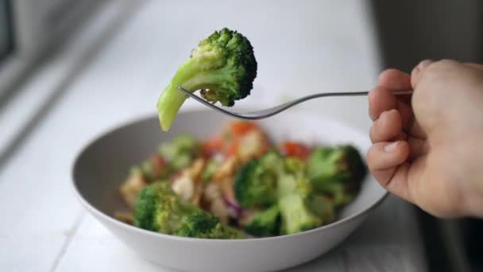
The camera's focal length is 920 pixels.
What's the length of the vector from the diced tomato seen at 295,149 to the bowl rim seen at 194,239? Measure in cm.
The distance is about 19.9 cm.
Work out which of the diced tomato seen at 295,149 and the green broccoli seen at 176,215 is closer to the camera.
Going with the green broccoli.
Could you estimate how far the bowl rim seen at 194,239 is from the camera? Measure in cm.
The camera is 54.9 cm from the bowl rim seen at 194,239.
